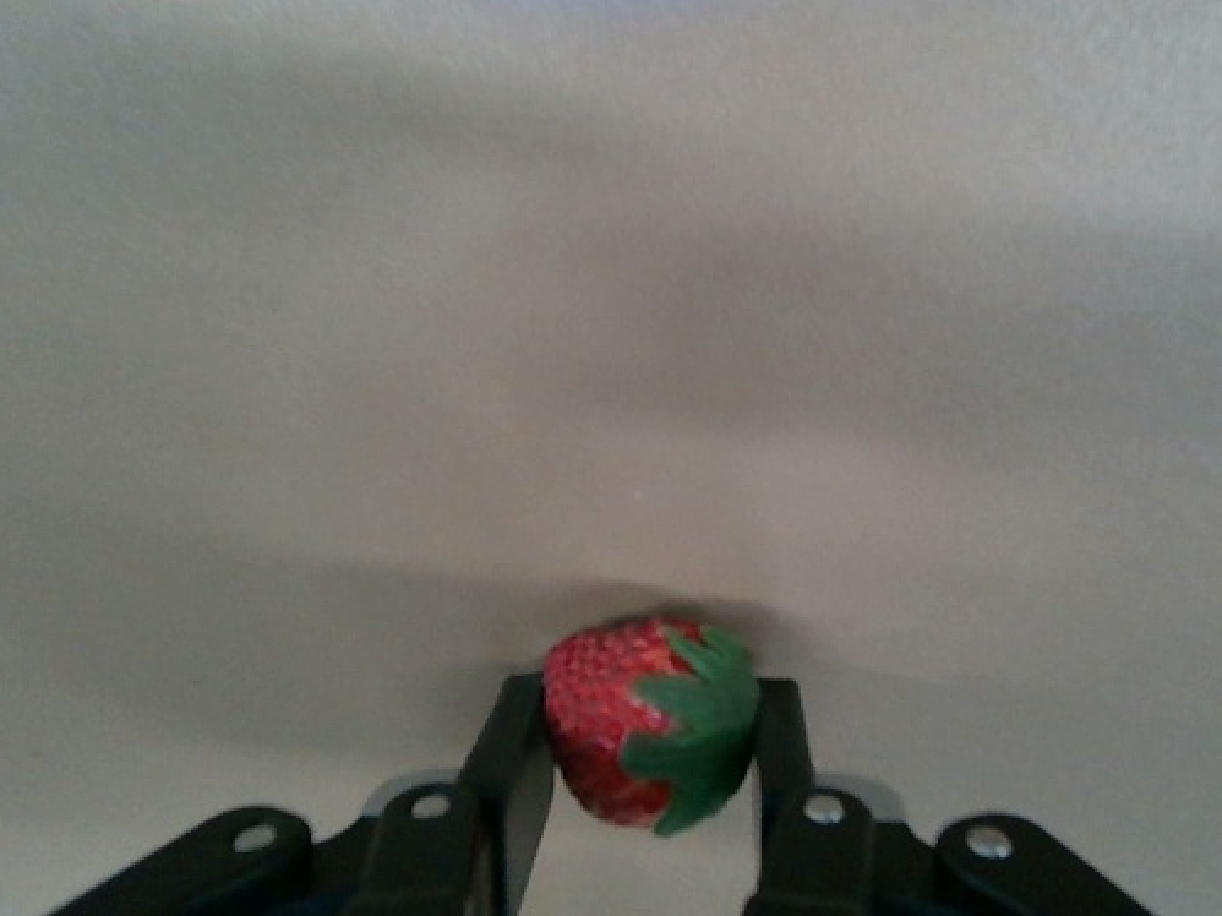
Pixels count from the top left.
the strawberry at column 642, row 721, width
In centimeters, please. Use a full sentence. For the strawberry at column 642, row 721, the width is 3.2 centimetres.
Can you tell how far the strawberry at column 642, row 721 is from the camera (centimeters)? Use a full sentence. The distance from the camera to the strawberry at column 642, row 721 is 14.1 centimetres.
